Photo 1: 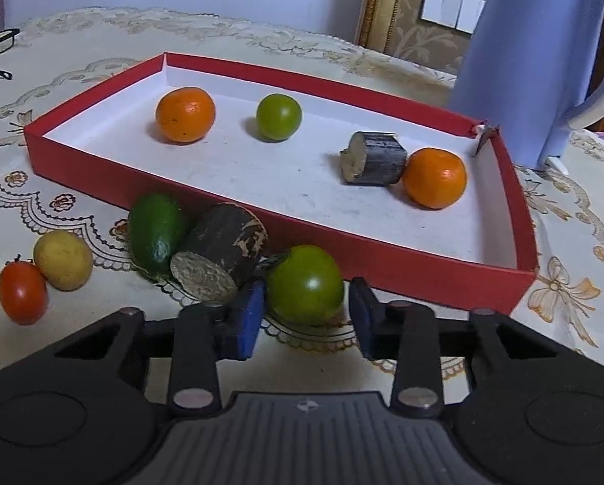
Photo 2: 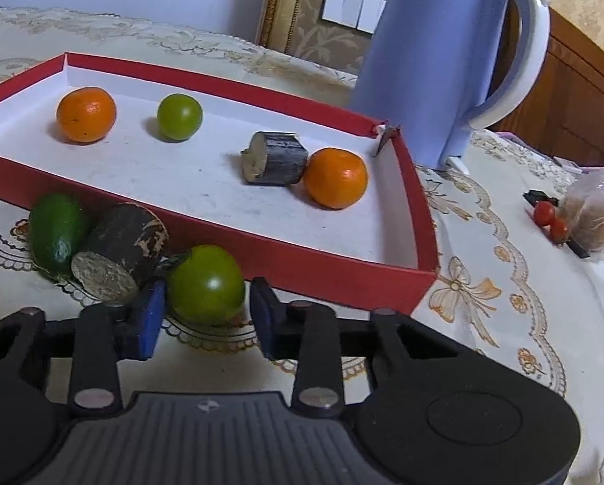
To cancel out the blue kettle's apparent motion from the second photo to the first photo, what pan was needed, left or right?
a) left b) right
b

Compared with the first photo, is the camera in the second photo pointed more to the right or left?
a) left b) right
b

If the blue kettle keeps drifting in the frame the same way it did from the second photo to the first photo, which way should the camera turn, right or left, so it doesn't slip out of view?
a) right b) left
a

